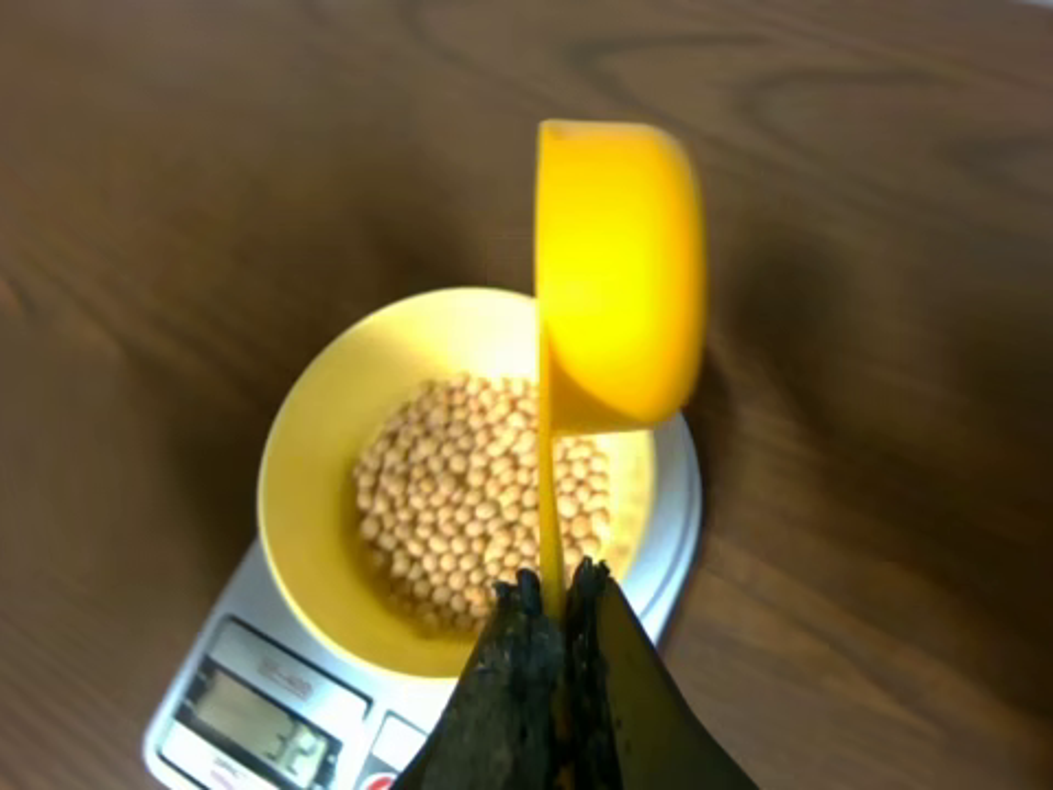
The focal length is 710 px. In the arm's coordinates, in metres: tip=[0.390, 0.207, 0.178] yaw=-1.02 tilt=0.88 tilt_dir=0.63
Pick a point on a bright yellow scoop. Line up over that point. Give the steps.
Bright yellow scoop: pixel (619, 227)
Spot straight below the gripper: (593, 701)
Offset right in the image: about 0.013 m
Offset up in the image: about 0.063 m
Image right, in the arm's axes = (cos(yaw), sin(yaw)) = (cos(-1.02), sin(-1.02)) = (0.523, -0.852)
Image up, in the arm's axes = (-sin(yaw), cos(yaw)) = (0.852, 0.523)
Move = offset right * image right + offset up * image up = 0.013 * (0.523, -0.852) + 0.063 * (0.852, 0.523) = (0.060, 0.022) m
Goal = tip + move = (0.390, 0.207) + (0.060, 0.022) = (0.450, 0.229) m
Distance to move = sqrt(0.060^2 + 0.022^2) = 0.064 m
Lined up before the move (within 0.02 m)? 0.064 >= 0.02, so no
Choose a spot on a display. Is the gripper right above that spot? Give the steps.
Display: pixel (233, 709)
Spot straight below the gripper: (593, 701)
Offset right in the image: about -0.129 m
Offset up in the image: about -0.004 m
Image right, in the arm's axes = (cos(yaw), sin(yaw)) = (cos(-1.02), sin(-1.02)) = (0.523, -0.852)
Image up, in the arm's axes = (-sin(yaw), cos(yaw)) = (0.852, 0.523)
Move = offset right * image right + offset up * image up = -0.129 * (0.523, -0.852) + (-0.004) * (0.852, 0.523) = (-0.071, 0.108) m
Goal = tip + move = (0.390, 0.207) + (-0.071, 0.108) = (0.319, 0.315) m
Distance to move = sqrt((-0.071)^2 + 0.108^2) = 0.129 m
Lined up (within 0.02 m)? 0.129 >= 0.02, so no
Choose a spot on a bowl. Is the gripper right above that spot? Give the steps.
Bowl: pixel (453, 330)
Spot straight below the gripper: (593, 701)
Offset right in the image: about -0.041 m
Offset up in the image: about 0.112 m
Image right, in the arm's axes = (cos(yaw), sin(yaw)) = (cos(-1.02), sin(-1.02)) = (0.523, -0.852)
Image up, in the arm's axes = (-sin(yaw), cos(yaw)) = (0.852, 0.523)
Move = offset right * image right + offset up * image up = -0.041 * (0.523, -0.852) + 0.112 * (0.852, 0.523) = (0.074, 0.094) m
Goal = tip + move = (0.390, 0.207) + (0.074, 0.094) = (0.464, 0.301) m
Distance to move = sqrt(0.074^2 + 0.094^2) = 0.120 m
Lined up (within 0.02 m)? 0.120 >= 0.02, so no
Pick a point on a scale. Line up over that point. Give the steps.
Scale: pixel (277, 720)
Spot straight below the gripper: (593, 701)
Offset right in the image: about -0.112 m
Offset up in the image: about -0.007 m
Image right, in the arm's axes = (cos(yaw), sin(yaw)) = (cos(-1.02), sin(-1.02)) = (0.523, -0.852)
Image up, in the arm's axes = (-sin(yaw), cos(yaw)) = (0.852, 0.523)
Move = offset right * image right + offset up * image up = -0.112 * (0.523, -0.852) + (-0.007) * (0.852, 0.523) = (-0.065, 0.092) m
Goal = tip + move = (0.390, 0.207) + (-0.065, 0.092) = (0.325, 0.299) m
Distance to move = sqrt((-0.065)^2 + 0.092^2) = 0.113 m
Lined up before the move (within 0.02 m)? 0.113 >= 0.02, so no
